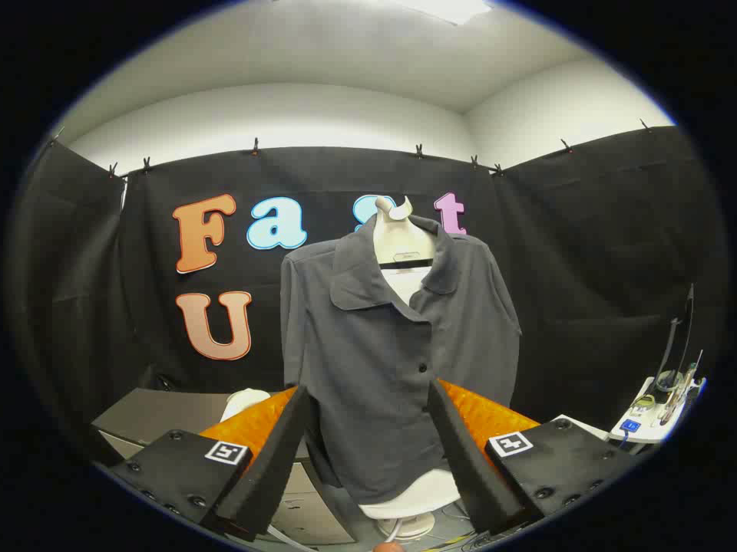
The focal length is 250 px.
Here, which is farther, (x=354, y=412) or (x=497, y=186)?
(x=497, y=186)

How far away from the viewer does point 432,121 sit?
1.439 m

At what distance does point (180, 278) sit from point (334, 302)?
2.859 ft

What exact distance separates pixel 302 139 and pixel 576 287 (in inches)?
64.15

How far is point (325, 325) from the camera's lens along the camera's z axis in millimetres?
384

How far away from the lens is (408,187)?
1.165 metres

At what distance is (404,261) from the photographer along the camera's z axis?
435mm

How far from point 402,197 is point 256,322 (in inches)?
36.35

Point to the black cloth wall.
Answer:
(597, 268)

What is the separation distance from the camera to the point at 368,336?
39.3cm

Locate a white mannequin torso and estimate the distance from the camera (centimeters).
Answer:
[404, 234], 46.0 centimeters

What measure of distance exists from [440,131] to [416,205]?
0.867 m

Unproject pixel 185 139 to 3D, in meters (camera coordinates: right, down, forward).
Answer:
(-1.029, -0.912, 0.918)

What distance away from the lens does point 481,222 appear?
1269 millimetres

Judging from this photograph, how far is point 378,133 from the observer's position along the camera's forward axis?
1.279 m

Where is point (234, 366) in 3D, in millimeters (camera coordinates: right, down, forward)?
(-572, 439, 898)

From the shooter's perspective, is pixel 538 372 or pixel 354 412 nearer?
pixel 354 412

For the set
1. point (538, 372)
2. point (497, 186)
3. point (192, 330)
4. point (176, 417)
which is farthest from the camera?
point (497, 186)

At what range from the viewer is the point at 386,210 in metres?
0.456
